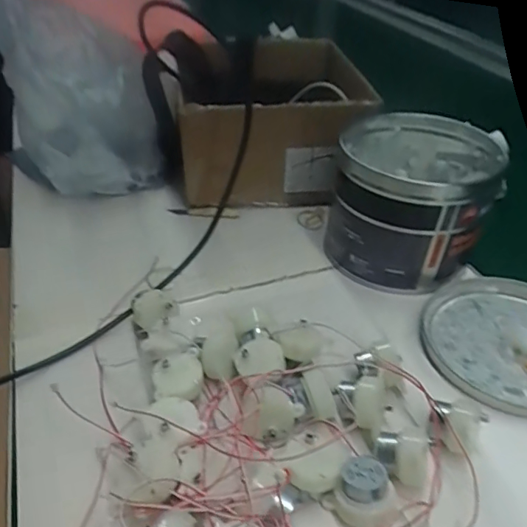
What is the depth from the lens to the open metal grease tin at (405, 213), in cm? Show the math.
Edge pixels: (334, 192), (505, 192)
Physical span parallel to the image plane ≈ 15.0 cm
Span in the image = 505 − 334 = 171 px
Focal length ≈ 490 px
Depth = focal length × physical span ÷ span in the image = 490 × 15.0 ÷ 171 = 43.0 cm
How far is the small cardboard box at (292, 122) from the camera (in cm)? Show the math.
Edge pixels: (177, 108), (381, 108)
Physical span parallel to the image plane ≈ 23.0 cm
Span in the image = 381 − 177 = 204 px
Depth = focal length × physical span ÷ span in the image = 490 × 23.0 ÷ 204 = 55.2 cm
